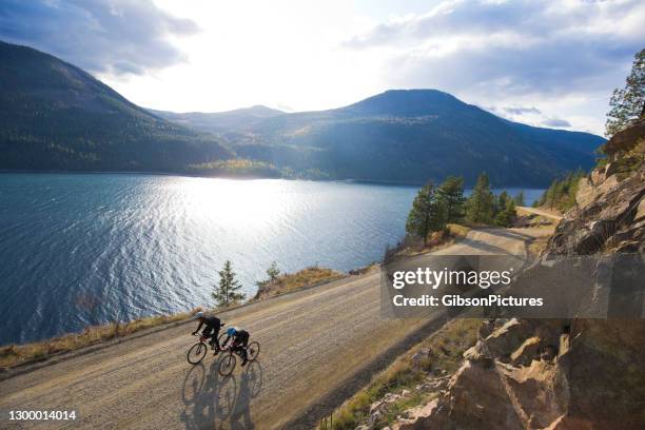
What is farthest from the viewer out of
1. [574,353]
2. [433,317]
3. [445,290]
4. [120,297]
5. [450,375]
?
[120,297]

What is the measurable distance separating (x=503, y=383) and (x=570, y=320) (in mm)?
2576

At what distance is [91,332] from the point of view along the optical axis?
2081cm

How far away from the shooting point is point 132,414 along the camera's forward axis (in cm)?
1384

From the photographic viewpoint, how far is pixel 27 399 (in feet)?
46.8

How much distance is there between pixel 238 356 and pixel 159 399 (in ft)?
13.8

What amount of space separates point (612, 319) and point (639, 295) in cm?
74

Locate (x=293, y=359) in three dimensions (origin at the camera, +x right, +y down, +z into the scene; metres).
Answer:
(-1.58, 7.91, 18.69)

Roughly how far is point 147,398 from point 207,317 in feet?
13.2

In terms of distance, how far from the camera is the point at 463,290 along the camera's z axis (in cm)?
2906

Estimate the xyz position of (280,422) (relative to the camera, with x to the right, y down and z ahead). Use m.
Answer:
(-1.73, 8.59, 14.20)

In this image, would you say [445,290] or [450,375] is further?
[445,290]

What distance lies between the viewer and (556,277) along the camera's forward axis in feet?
31.0

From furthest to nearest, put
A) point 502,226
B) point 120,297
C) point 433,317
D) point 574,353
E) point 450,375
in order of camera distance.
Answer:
point 502,226, point 120,297, point 433,317, point 450,375, point 574,353

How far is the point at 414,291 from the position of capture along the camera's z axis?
1216 inches

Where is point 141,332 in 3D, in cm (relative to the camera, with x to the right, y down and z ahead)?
(-1105, 718, 2092)

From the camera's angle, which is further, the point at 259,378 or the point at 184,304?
the point at 184,304

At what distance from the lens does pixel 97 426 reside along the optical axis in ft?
43.1

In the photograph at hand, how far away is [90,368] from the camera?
16.7m

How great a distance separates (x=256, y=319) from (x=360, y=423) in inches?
451

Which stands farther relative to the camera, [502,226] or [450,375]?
[502,226]

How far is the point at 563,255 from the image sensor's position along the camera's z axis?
9688 millimetres

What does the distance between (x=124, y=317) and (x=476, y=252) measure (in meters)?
50.8
